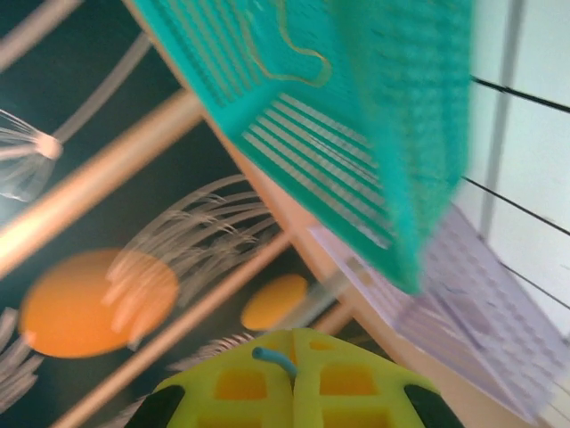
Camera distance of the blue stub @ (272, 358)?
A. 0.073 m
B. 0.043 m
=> A.
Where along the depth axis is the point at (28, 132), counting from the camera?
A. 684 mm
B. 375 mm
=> B.
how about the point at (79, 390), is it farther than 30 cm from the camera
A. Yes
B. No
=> A.
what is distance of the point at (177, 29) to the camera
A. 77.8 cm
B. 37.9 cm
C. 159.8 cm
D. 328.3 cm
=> B.
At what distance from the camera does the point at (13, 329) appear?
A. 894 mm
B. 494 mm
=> B.
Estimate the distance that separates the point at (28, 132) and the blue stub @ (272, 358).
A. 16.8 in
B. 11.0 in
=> A.
